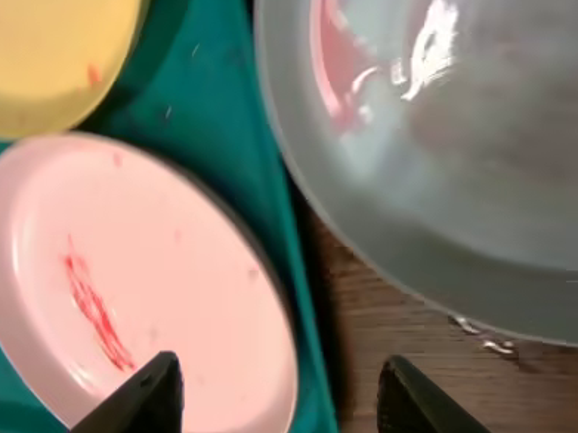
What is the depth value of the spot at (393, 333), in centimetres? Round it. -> It's about 20 centimetres away.
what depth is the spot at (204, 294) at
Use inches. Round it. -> Estimated at 9 inches.
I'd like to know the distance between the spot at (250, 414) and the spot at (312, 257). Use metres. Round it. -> It comes to 0.09 metres.
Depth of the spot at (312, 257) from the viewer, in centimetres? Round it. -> The camera is 20 centimetres from the spot at (312, 257).
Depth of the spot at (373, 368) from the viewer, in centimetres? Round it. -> Roughly 21 centimetres from the viewpoint.
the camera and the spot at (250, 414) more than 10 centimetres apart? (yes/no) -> Yes.
